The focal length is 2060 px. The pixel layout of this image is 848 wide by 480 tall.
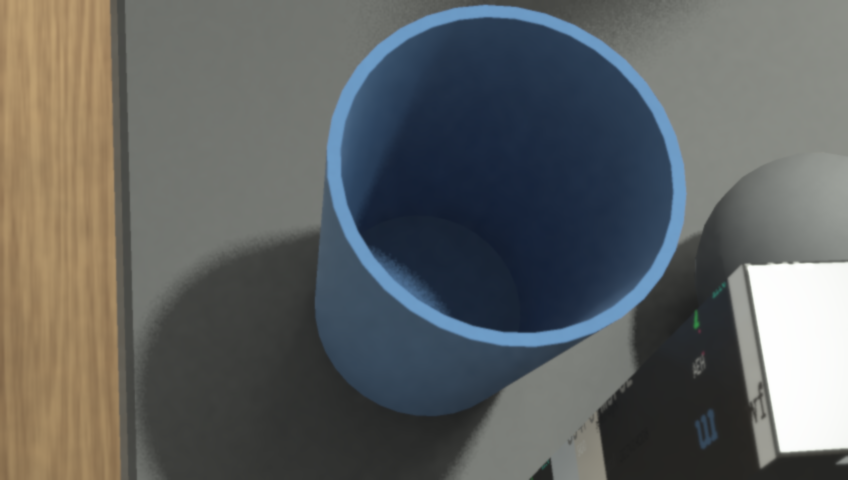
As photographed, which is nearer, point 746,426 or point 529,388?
point 746,426

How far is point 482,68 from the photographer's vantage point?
1.598 ft

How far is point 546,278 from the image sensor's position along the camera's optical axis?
1.735 ft

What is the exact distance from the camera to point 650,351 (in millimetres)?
552

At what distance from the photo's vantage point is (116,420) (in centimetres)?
140.7

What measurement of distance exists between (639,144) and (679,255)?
0.094m

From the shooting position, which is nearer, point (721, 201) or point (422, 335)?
point (422, 335)

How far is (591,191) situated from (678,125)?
0.087 metres

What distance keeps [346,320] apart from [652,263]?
0.253 ft

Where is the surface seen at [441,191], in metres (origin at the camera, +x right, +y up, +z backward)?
(0.005, 0.013, -0.537)

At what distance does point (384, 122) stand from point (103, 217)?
99.1cm

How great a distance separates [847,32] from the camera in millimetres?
601

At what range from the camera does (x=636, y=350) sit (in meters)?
0.551

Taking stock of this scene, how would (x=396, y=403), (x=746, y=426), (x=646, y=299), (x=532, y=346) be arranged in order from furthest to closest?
(x=646, y=299) → (x=396, y=403) → (x=532, y=346) → (x=746, y=426)

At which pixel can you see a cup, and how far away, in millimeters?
[488,205], 537 millimeters

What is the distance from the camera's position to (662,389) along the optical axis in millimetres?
422

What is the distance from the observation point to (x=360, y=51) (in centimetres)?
56.7

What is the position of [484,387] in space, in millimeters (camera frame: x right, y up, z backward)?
(14, -35, -494)
